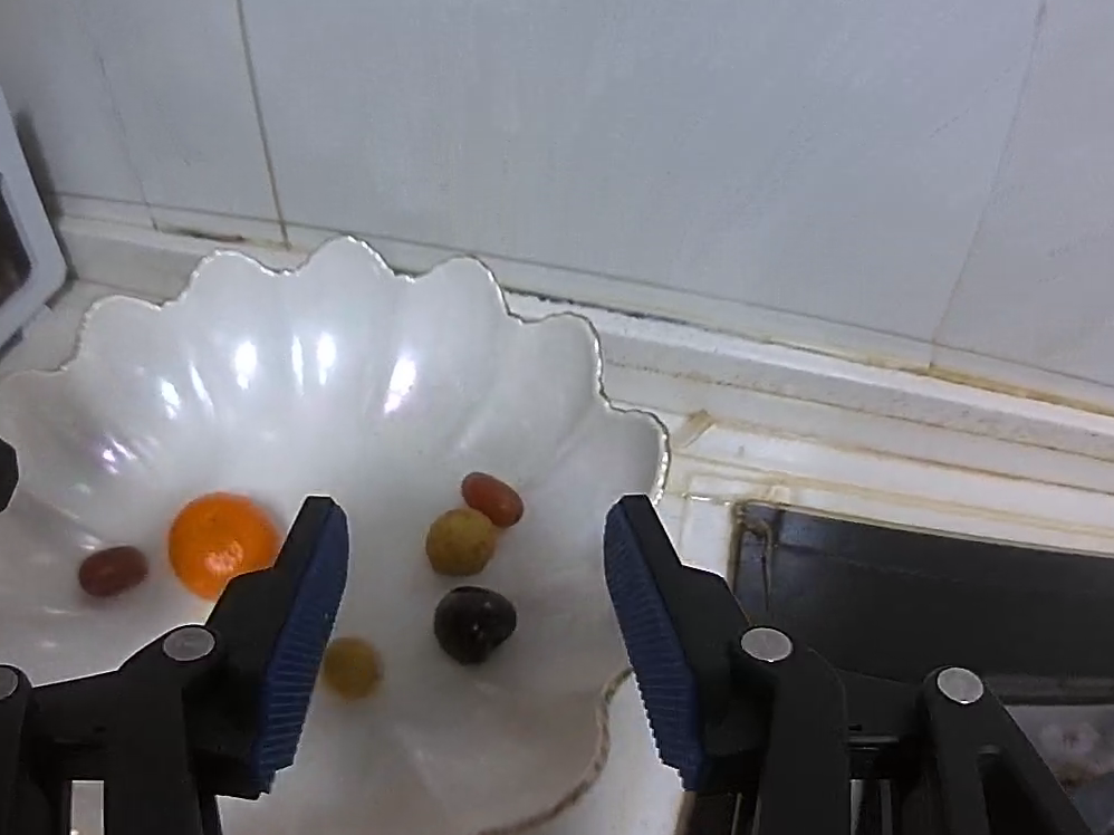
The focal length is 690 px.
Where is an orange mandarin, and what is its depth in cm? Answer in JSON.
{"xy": [222, 543], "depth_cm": 23.5}
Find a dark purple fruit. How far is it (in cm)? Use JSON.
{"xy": [474, 624], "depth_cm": 22.2}
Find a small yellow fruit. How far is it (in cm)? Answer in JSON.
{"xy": [352, 665], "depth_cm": 21.4}
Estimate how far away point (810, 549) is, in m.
0.260
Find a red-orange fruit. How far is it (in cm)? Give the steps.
Location: (490, 498)
Endpoints: (464, 478), (520, 518)
Span in the image = √((520 - 464)² + (518 - 478)²) = 69 px
Actual span ≈ 2.8 cm
Depth = focal length · actual span / span in the image = 690 · 2.8 / 69 = 28.0 cm
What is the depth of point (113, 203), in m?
0.402
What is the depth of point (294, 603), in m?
0.086
